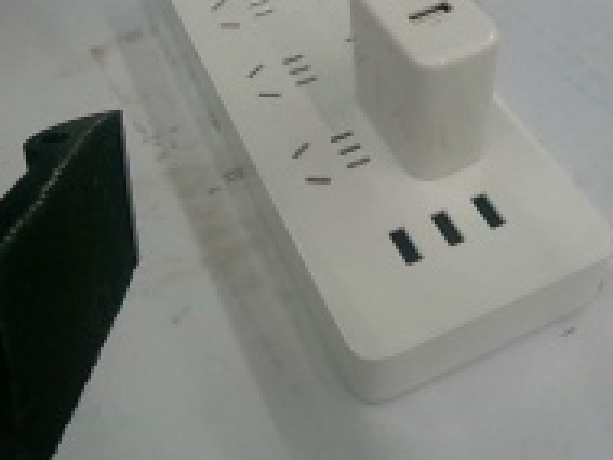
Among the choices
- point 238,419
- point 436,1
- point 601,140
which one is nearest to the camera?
point 436,1

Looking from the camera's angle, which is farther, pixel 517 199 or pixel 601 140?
pixel 601 140

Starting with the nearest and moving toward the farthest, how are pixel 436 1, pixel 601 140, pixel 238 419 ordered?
pixel 436 1 < pixel 238 419 < pixel 601 140

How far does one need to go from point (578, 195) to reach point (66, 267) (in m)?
0.17

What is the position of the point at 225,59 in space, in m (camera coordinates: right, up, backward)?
(-0.030, 0.063, -0.257)

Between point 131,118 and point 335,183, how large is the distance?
10.6cm

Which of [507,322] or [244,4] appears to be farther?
[244,4]

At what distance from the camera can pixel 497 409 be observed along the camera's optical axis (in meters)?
0.21

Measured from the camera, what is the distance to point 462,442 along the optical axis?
0.661 ft

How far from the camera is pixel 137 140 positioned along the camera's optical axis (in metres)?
0.28

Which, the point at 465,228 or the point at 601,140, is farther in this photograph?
the point at 601,140

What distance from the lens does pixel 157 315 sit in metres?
0.23

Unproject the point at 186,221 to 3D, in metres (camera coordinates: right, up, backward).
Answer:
(-0.042, 0.003, -0.252)

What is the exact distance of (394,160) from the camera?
8.80 inches

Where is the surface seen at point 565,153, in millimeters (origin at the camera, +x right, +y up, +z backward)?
(96, 28, -257)

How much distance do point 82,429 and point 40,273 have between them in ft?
0.47

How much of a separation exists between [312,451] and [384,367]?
35mm

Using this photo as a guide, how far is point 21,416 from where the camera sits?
0.08 m

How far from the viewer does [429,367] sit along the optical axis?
0.663 ft

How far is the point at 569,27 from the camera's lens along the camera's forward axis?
11.65 inches

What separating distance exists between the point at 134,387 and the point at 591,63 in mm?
215

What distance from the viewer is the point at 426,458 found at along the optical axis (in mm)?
200

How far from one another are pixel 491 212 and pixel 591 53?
120 millimetres
